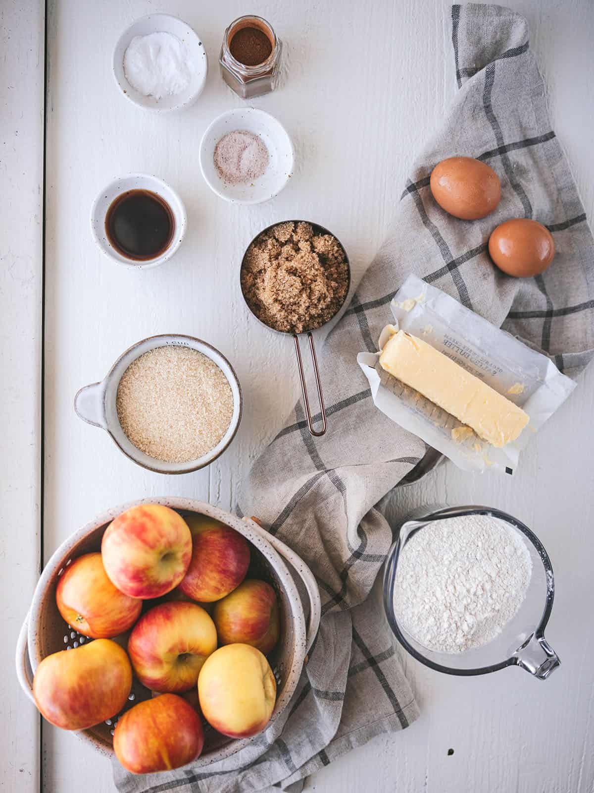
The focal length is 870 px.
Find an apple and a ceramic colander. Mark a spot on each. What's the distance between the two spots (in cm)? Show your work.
Apple: at (83, 684), depth ≈ 56.4 cm
Ceramic colander: at (261, 565), depth ≈ 63.7 cm
Offset across the image ≈ 12.9 cm
Depth offset = 63.7 − 56.4 = 7.3 cm
Distance = √(offset across the image² + depth offset²) = √(12.9² + 7.3²) = 14.8 cm
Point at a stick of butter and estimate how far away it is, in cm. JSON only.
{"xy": [452, 388], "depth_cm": 66.3}
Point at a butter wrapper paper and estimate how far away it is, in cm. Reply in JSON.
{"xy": [474, 358], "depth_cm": 69.5}
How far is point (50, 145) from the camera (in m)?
0.714
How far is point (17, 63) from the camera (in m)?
0.702
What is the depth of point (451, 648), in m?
0.660
